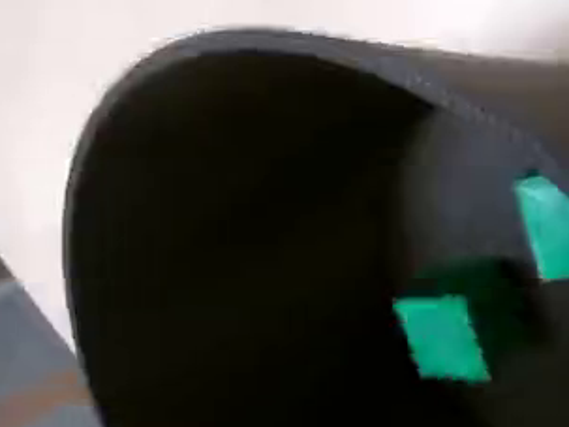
### Checking: how far is point (432, 275) from my camera right now?
a: 459 mm
b: 232 mm
c: 59 mm
d: 117 mm
b: 232 mm

### Depth-wise, which is further back, point (333, 313) or point (98, 373)?
a: point (98, 373)
b: point (333, 313)
b: point (333, 313)

### If I'm looking through this camera, how far away is point (154, 395)?
a: 205 mm
b: 139 mm
a: 205 mm

### 150 mm — is point (530, 395) closer than that to the camera?
a: Yes
b: No
b: No

### How far does the camera sit from point (470, 356)?
a: 217 mm
b: 117 mm
c: 405 mm
a: 217 mm

